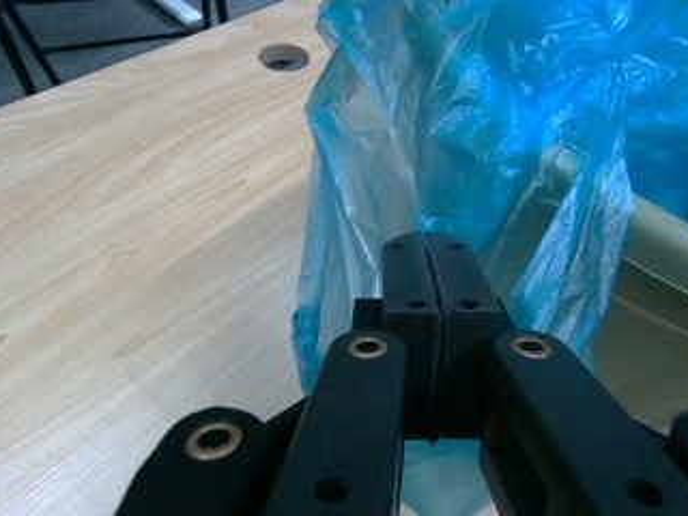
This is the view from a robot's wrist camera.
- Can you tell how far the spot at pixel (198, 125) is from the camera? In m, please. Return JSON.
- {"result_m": 0.39}
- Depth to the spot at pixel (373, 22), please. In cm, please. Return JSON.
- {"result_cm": 17}
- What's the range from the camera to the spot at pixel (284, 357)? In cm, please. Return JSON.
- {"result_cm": 28}
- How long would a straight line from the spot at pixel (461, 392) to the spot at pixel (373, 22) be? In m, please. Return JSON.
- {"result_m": 0.14}
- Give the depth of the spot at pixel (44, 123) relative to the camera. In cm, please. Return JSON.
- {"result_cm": 38}
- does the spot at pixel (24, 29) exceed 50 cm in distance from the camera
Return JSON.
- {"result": true}
